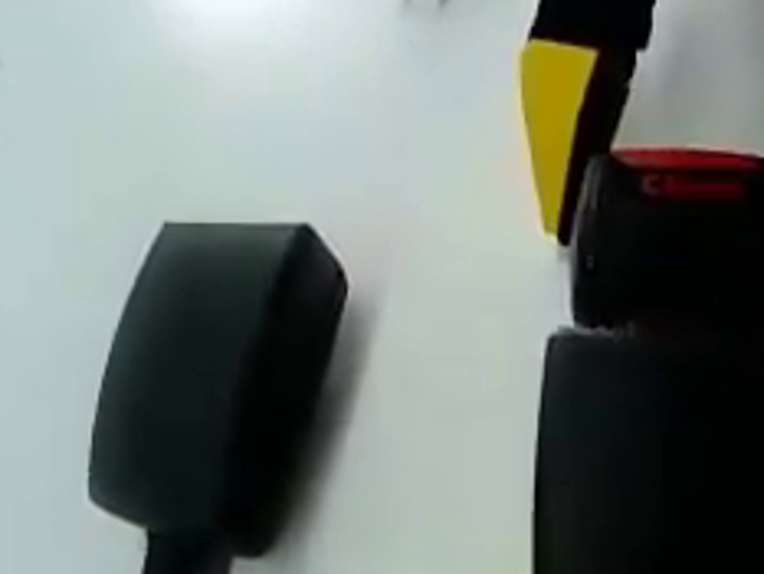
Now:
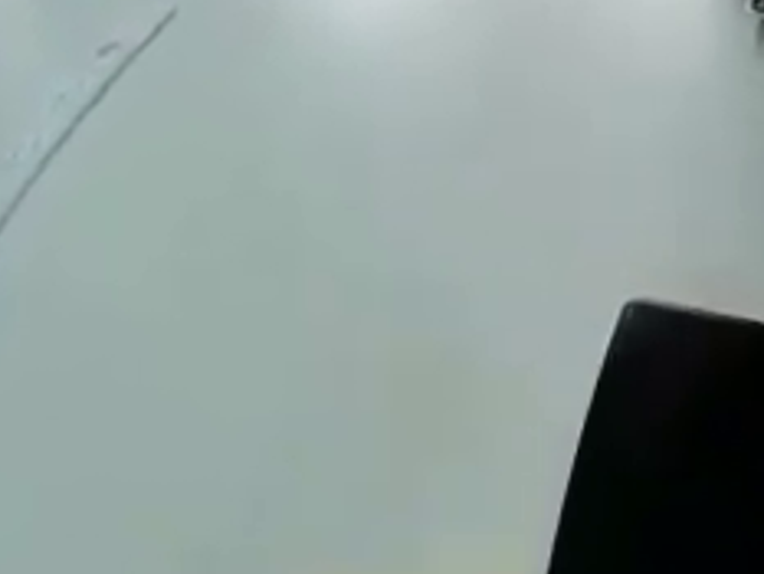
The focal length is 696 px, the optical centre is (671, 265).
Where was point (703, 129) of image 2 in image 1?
[329, 77]
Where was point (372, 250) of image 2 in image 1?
[87, 208]
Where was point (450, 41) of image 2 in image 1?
[177, 40]
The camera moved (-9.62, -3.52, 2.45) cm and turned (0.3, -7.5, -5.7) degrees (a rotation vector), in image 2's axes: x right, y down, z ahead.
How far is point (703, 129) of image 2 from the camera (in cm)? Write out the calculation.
Same point in image 1: (329, 77)
Lens distortion: too large to triangulate
Depth ≈ 21.3 cm
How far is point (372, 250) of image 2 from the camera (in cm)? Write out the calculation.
Same point in image 1: (87, 208)
Lens distortion: too large to triangulate
Depth ≈ 18.7 cm
